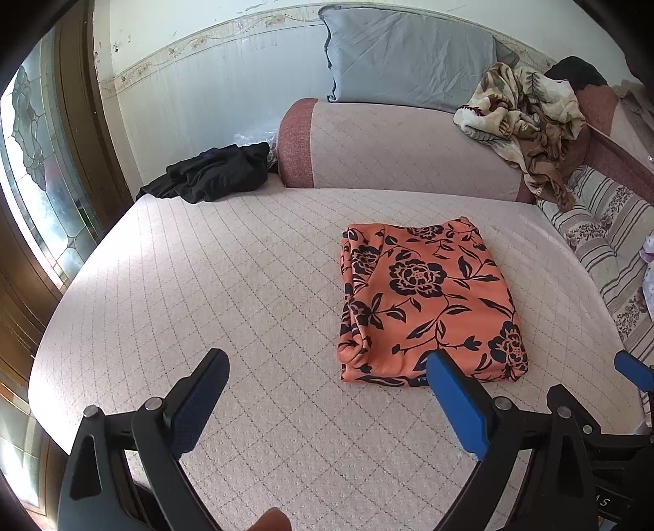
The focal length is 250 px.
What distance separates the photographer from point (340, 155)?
60.8 cm

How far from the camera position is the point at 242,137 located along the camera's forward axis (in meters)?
0.833

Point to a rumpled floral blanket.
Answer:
(522, 110)

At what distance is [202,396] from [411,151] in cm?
68.9

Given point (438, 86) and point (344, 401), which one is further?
point (438, 86)

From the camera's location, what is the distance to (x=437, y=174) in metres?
0.604

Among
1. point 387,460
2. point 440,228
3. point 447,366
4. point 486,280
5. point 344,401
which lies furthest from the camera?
point 440,228

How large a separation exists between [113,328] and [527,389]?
0.651m

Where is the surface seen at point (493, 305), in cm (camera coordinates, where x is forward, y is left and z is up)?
(26.2, -20.8, -3.2)

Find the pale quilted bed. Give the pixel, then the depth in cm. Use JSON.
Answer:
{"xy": [246, 286], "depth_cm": 37.8}

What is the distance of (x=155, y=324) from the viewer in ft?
1.070

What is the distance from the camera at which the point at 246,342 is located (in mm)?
309

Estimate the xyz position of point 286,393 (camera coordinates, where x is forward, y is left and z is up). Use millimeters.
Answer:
(261, 45, -129)

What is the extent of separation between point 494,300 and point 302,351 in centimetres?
25.3

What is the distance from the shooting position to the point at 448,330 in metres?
0.245

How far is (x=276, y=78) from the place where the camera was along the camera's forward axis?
0.673 m

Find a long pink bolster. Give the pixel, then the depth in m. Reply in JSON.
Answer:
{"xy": [388, 146], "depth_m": 0.582}

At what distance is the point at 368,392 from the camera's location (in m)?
0.258

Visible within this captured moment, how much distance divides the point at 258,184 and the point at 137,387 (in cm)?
51.2

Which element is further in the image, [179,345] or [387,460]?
[179,345]

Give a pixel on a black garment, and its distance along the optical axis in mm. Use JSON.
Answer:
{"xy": [213, 171], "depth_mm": 577}
